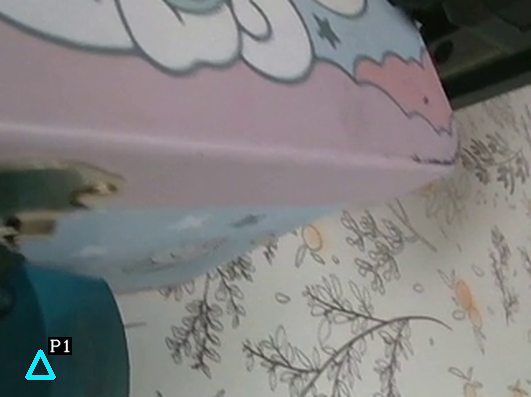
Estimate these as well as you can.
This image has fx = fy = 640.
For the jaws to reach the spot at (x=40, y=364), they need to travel 3.3cm to the left, 1.2cm up and 0.9cm back.
